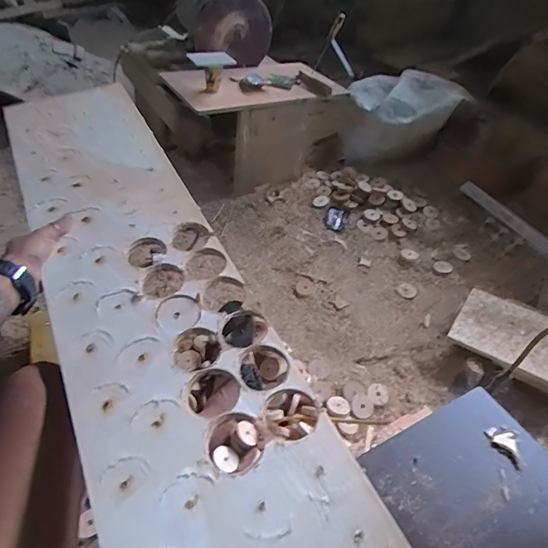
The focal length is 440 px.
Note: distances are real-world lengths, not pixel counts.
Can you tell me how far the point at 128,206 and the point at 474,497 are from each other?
0.585 meters

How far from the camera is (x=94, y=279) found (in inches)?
22.87

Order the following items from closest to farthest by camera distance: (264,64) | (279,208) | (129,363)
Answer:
(129,363)
(279,208)
(264,64)

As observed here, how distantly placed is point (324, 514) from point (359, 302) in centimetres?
88.2

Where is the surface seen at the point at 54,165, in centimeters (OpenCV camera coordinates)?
(-36.3, -18.0, 72.8)

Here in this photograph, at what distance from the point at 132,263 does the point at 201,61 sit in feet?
3.254

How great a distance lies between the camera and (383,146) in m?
1.689

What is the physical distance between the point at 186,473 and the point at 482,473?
304 millimetres

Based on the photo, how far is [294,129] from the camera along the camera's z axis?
4.772 ft

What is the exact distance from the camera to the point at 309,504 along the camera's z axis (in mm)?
388

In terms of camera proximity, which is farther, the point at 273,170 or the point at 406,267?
the point at 273,170

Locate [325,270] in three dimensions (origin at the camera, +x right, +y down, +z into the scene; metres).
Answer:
(0.156, -0.012, 1.330)

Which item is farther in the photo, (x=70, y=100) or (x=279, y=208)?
(x=279, y=208)

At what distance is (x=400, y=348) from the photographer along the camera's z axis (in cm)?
113.8

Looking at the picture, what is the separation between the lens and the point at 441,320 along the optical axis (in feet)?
4.025

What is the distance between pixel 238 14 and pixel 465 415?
150.3cm

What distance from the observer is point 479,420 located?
50.2 centimetres

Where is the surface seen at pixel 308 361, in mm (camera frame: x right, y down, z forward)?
(84, 213, 1072)

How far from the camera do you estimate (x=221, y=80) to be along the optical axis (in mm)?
1358

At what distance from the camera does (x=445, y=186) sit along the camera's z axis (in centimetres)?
163.2

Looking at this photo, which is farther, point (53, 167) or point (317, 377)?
point (317, 377)

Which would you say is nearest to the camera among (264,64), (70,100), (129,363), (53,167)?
(129,363)

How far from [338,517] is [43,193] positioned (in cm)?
60.5
